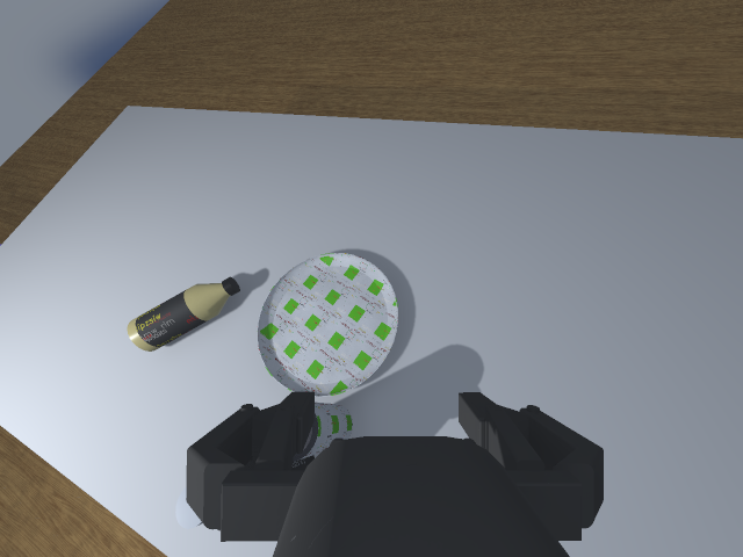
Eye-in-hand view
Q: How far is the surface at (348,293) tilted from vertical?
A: 90°
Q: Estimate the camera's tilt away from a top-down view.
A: 28°
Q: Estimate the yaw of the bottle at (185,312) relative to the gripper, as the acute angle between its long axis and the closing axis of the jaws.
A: 28°
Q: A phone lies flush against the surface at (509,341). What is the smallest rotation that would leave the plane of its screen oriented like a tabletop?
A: 0°
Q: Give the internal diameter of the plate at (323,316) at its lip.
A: 22.7 centimeters
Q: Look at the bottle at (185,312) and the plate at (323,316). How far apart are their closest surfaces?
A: 5.2 centimeters
